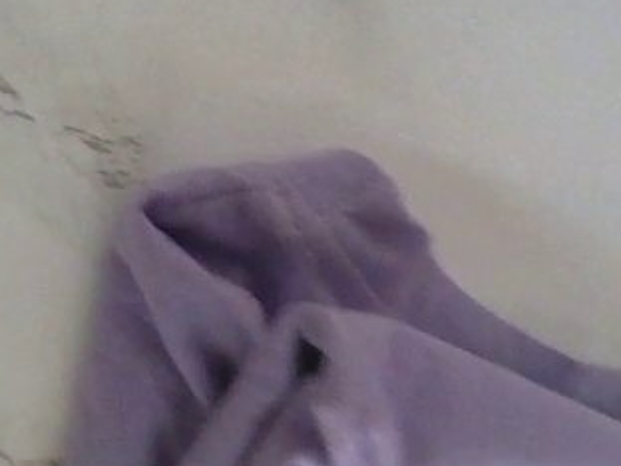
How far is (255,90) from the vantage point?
139mm

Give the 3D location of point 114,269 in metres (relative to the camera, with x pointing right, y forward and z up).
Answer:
(-0.032, 0.126, -0.006)

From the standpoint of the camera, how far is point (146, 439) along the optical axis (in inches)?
5.07

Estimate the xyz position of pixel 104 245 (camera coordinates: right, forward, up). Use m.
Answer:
(-0.034, 0.126, -0.002)

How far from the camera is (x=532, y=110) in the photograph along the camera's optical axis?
178 millimetres

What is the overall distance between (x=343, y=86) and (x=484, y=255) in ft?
0.168

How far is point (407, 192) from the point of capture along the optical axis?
0.525ft

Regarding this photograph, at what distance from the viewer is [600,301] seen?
0.196m

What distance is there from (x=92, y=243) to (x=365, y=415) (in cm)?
5.3

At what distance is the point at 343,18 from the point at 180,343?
6.7 centimetres

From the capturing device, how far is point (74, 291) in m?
0.123

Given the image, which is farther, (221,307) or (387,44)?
(387,44)

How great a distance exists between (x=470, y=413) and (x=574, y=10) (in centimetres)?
9.8

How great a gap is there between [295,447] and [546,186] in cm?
9.1

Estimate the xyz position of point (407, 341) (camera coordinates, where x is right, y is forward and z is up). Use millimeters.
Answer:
(17, 135, -19)

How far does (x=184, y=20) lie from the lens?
0.131 m

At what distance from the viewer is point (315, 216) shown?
0.137 m

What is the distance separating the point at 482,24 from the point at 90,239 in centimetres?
9.4

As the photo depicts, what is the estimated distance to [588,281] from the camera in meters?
0.193

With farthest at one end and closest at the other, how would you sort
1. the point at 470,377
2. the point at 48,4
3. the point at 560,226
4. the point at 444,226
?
the point at 560,226 > the point at 444,226 > the point at 470,377 > the point at 48,4

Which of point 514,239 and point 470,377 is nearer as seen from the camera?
point 470,377

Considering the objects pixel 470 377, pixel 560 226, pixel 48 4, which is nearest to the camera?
pixel 48 4

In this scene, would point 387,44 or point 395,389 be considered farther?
point 387,44
